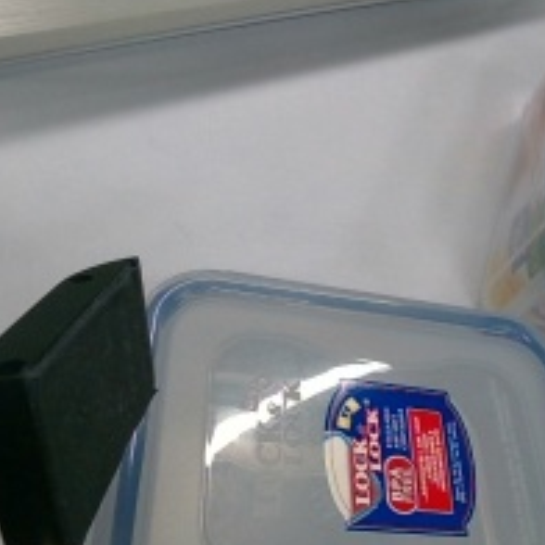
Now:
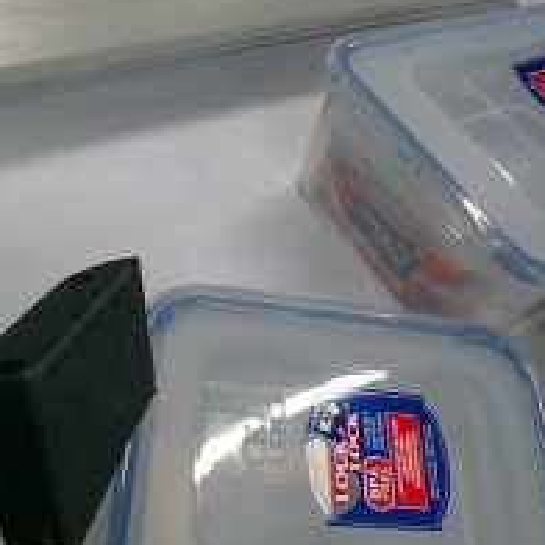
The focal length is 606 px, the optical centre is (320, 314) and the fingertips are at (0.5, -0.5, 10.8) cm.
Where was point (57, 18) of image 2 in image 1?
out of view
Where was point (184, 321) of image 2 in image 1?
[193, 308]
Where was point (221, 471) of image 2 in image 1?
[233, 470]
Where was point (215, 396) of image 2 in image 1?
[226, 389]
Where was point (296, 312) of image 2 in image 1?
[311, 301]
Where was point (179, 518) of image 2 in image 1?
[188, 520]
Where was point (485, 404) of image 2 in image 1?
[511, 401]
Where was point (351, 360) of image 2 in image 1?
[370, 351]
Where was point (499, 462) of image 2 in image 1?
[526, 464]
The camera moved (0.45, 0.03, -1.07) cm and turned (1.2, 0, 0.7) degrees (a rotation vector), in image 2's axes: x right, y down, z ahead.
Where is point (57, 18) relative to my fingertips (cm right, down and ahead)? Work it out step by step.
In image 1: out of view, so can't triangulate
Estimated depth ≈ 26.7 cm
Right of the camera ≈ -11.7 cm
Down from the camera ≈ -13.2 cm
Offset = (right, down, depth) - fingertips = (-11.7, -13.2, 26.7) - (0.5, -0.5, 10.8) = (-12.2, -12.7, 15.9) cm
Would closing now pinch that exact spot? no
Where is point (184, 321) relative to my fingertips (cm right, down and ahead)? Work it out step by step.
In image 1: (193, 308)
Lens distortion: small
Corrected for the turn = (193, 308) rotated by (-1.2, 0, -0.7) degrees = (193, 322)
Shift in x = 193 - 184 = 9 px, too small to triangulate
Estimated depth ≈ 15.9 cm
Right of the camera = (x - centre x) × depth / focal length = (184 - 320) × 15.9 / 606 = -3.6 cm
Down from the camera = (y - centre y) × depth / focal length = (321 - 314) × 15.9 / 606 = 0.2 cm
Offset = (right, down, depth) - fingertips = (-3.6, 0.2, 15.9) - (0.5, -0.5, 10.8) = (-4.1, 0.7, 5.1) cm
Would closing now pinch that exact spot? no
